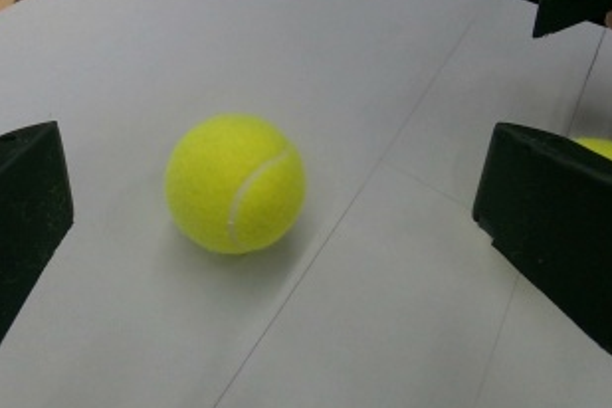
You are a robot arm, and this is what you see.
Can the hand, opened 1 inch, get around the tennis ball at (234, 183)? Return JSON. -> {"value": false}
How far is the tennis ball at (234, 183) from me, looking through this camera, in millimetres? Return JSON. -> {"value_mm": 176}
